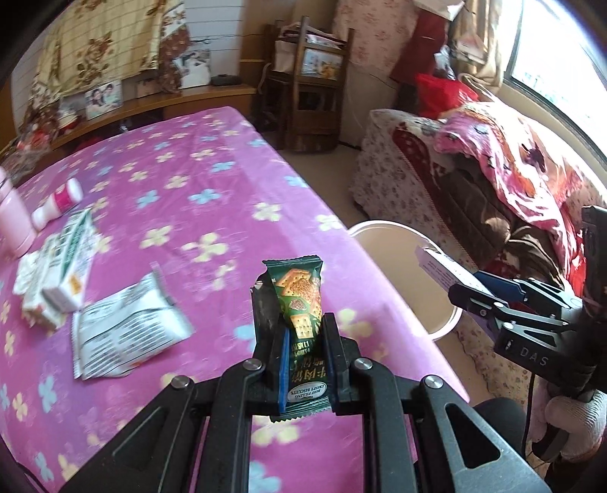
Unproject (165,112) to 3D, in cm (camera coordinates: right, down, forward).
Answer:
(-76.5, -83.0, 93.7)

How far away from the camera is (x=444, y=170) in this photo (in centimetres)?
57.6

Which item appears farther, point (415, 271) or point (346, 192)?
point (346, 192)

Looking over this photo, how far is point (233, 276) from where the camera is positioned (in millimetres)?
229

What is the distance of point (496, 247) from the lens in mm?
468

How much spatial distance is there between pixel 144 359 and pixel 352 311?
20.0 cm

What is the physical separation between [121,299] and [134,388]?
86 mm

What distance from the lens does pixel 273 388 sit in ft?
0.220

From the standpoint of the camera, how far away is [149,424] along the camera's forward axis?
1.69 inches

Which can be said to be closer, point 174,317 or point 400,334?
point 174,317

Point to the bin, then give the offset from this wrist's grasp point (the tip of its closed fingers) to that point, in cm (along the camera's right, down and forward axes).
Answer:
[382,242], offset (17.7, -7.4, 36.2)

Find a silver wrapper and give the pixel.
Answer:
[125,327]

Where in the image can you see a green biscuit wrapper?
(300, 300)

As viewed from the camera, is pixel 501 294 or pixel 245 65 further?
pixel 245 65

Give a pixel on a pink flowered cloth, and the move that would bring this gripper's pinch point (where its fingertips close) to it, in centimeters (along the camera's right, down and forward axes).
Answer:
[197,197], offset (-15.0, -12.4, 16.9)

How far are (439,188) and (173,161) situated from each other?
27.19 inches

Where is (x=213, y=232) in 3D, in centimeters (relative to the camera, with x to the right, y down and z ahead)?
(-10.7, -3.3, 26.2)

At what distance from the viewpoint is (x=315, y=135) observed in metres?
1.316

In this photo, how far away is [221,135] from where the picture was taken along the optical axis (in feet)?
1.478

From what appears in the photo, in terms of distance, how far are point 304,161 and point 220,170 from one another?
107.6 centimetres

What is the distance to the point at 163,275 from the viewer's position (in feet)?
0.701
